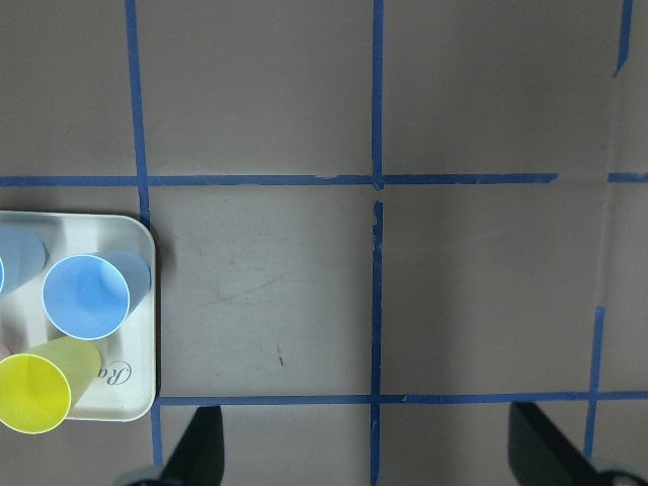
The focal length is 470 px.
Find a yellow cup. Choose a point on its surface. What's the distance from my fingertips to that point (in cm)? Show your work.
Where the fingertips would meet: pixel (363, 413), depth ≈ 16.0 cm
Yellow cup: pixel (46, 379), depth ≈ 47.0 cm
Ahead = object depth - fingertip depth = 47.0 - 16.0 = 31.0 cm
Right of the fingertips ≈ -29.4 cm
Down from the fingertips ≈ 7.8 cm
Distance = sqrt(ahead^2 + right^2 + down^2) = sqrt(31.0^2 + (-29.4)^2 + 7.8^2) = 43.4 cm
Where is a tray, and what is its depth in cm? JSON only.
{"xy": [119, 395], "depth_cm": 50.6}
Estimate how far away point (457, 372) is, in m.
0.510
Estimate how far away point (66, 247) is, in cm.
48.3
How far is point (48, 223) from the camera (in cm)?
47.9
